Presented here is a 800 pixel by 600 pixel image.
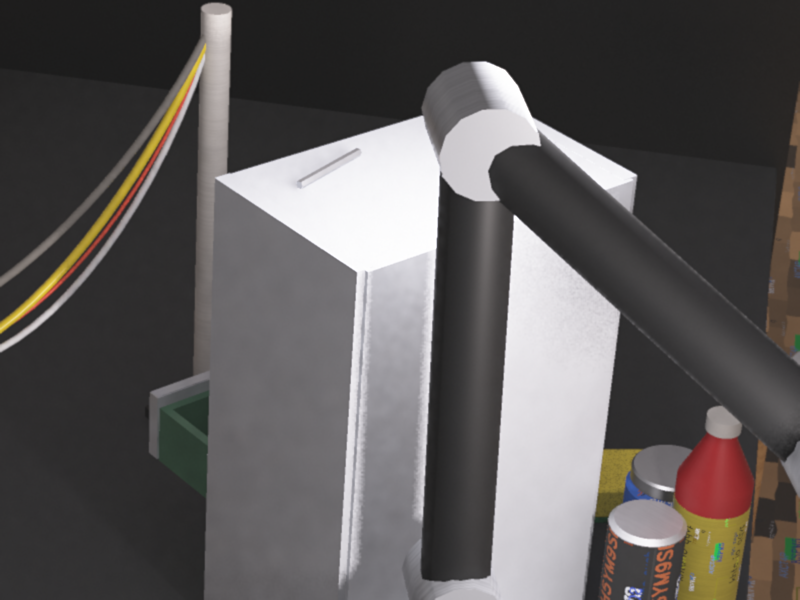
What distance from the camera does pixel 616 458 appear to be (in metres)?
2.240

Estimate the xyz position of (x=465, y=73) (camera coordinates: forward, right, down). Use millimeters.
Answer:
(1608, 44, -152)

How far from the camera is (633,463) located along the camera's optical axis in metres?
2.112

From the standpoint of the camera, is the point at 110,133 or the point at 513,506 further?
the point at 110,133

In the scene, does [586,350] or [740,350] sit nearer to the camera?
[740,350]

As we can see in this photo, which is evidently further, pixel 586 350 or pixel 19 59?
pixel 19 59

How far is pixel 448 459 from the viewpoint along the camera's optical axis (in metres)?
1.712

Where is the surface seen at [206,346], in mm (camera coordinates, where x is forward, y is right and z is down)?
(2249, -181, 44)

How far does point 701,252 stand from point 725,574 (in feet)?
2.291

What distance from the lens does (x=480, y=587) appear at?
1761 millimetres

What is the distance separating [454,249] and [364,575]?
14.09 inches

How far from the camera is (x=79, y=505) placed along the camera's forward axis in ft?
7.167

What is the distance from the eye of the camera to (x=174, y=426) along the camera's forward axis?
2.047m

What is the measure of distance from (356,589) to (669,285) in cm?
46.2

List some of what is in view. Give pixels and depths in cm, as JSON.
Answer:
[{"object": "bottle", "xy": [714, 510], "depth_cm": 200.9}]

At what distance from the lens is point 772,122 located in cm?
284.9

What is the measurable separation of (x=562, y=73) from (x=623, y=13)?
107 mm

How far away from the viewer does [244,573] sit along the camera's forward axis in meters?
1.976
